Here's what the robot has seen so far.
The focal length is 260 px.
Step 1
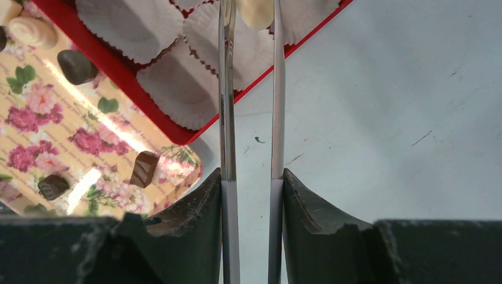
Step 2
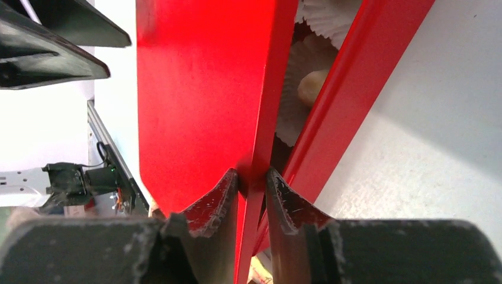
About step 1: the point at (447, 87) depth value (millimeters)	264
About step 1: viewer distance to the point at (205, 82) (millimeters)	262
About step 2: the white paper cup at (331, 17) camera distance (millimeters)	163
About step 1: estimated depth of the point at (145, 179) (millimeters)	282
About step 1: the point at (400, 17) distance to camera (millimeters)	246
